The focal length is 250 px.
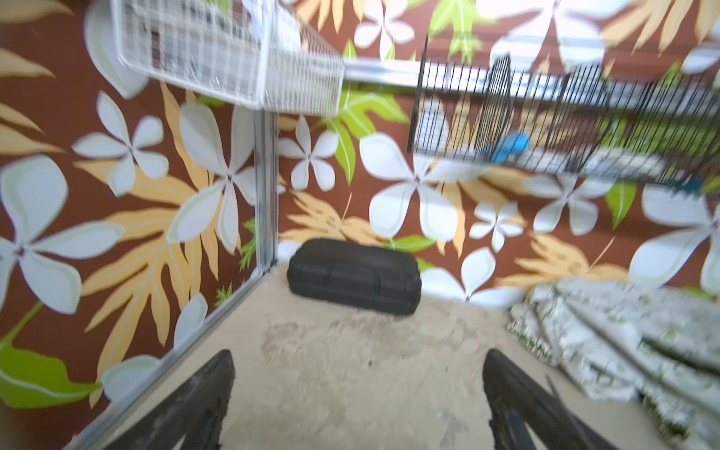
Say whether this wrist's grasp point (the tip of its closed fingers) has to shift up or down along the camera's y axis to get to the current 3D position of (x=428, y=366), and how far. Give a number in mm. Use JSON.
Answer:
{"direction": "down", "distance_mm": 147}

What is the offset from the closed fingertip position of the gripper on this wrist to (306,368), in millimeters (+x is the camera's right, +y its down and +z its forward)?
(-70, 136, 247)

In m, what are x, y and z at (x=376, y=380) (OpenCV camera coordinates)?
(0.025, 0.199, 0.338)

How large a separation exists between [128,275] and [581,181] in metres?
0.703

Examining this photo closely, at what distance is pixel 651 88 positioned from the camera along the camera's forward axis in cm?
37.2

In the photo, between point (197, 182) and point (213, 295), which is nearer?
point (197, 182)

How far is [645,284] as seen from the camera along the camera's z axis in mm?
477

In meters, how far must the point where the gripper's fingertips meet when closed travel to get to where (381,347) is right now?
0.325

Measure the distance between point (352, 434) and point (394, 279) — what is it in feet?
0.710

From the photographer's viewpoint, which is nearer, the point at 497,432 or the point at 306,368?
the point at 497,432

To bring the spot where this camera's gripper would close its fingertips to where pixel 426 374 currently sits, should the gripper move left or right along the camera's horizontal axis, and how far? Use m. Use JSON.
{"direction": "right", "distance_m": 0.097}

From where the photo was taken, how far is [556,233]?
484 millimetres

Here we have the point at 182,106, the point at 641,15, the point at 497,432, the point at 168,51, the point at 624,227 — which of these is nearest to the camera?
the point at 497,432

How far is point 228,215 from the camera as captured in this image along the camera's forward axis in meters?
0.469

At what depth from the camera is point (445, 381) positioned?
0.348m

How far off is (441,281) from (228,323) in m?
0.425

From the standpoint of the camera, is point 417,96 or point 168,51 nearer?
point 168,51

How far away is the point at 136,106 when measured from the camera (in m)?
0.282

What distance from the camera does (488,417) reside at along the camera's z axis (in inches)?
12.21

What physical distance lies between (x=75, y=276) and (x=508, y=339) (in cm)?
59.3

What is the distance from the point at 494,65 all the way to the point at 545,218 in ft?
0.912

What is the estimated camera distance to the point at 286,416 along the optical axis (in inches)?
11.27

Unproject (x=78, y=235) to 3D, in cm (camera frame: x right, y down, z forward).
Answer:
(-27.7, 1.3, 24.9)

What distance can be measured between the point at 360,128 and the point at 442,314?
1.221 ft

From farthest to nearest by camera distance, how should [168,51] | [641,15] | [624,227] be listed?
[624,227] → [641,15] → [168,51]

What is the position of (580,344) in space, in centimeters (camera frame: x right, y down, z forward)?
(33.9, 17.4, 38.3)

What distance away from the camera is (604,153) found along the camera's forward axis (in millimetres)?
311
